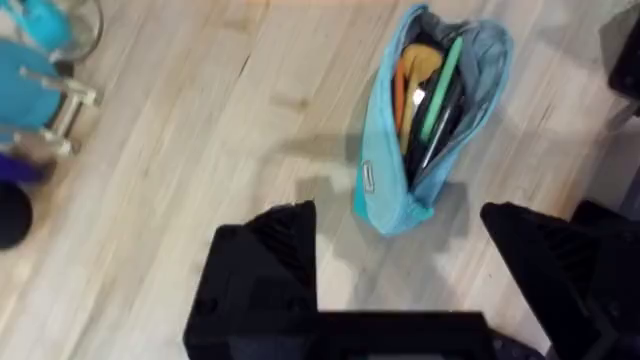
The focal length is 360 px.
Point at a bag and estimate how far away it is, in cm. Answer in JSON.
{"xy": [394, 206], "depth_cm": 33.7}
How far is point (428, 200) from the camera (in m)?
0.340
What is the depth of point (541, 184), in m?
0.403
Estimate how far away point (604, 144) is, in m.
0.398
